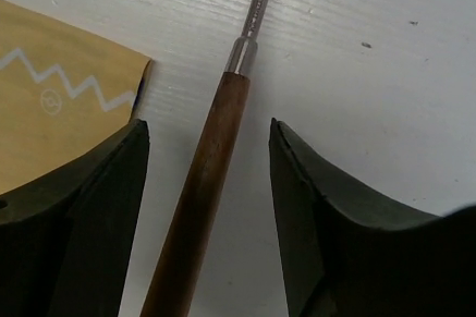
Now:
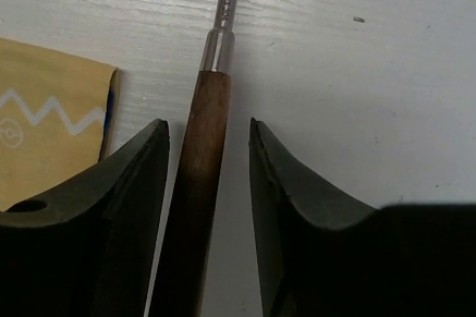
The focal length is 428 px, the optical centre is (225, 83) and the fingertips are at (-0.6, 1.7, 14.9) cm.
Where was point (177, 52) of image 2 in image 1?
[203, 51]
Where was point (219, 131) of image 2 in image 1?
[234, 126]
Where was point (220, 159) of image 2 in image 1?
[230, 149]
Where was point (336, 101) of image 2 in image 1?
[336, 113]
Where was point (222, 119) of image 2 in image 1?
[238, 116]
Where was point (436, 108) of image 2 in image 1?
[423, 131]
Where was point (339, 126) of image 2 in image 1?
[335, 135]
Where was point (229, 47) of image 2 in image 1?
[252, 54]
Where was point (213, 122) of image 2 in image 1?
[230, 116]
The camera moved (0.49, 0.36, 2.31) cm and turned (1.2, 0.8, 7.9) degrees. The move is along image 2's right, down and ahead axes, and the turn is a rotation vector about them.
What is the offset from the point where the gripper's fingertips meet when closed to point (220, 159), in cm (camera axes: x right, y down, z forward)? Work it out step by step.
In image 1: (230, 149)
Lens distortion: small
With the camera's turn undone = (230, 149) rotated by (-1.2, -0.8, -7.9) degrees = (234, 157)
Disparity in x = 234 - 220 = 14 px
Pixels from centre = 234 - 225 = 9 px
Depth = (focal length × move right - pixels from centre × move ahead) / disparity = (428 × 0.49 - 9 × 2.31) / 14 = (209.72 - 20.79) / 14 = 188.93 / 14 = 13.5 cm
Right of the camera = (x - centre x) × depth / focal length = (220 - 225) × 13.5 / 428 = -0.2 cm
Down from the camera = (y - centre y) × depth / focal length = (159 - 83) × 13.5 / 428 = 2.4 cm
From the fingertips = (right, down, depth) - fingertips = (-0.2, 2.4, 13.5) - (-0.6, 1.7, 14.9) = (0.4, 0.7, -1.4) cm
Would the fingertips close on that exact spot? yes
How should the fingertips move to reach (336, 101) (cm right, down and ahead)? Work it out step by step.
In image 1: (336, 113)
Lens distortion: small
With the camera's turn undone = (336, 113) rotated by (-1.2, -0.8, -7.9) degrees = (333, 107)
Disparity in y = 107 - 101 = 6 px, too small to triangulate
Depth ≈ 16.4 cm
Right of the camera = (x - centre x) × depth / focal length = (336 - 225) × 16.4 / 428 = 4.3 cm
Down from the camera = (y - centre y) × depth / focal length = (101 - 83) × 16.4 / 428 = 0.7 cm
From the fingertips = (right, down, depth) - fingertips = (4.3, 0.7, 16.4) - (-0.6, 1.7, 14.9) = (4.9, -1.0, 1.5) cm
Would the fingertips close on that exact spot? no
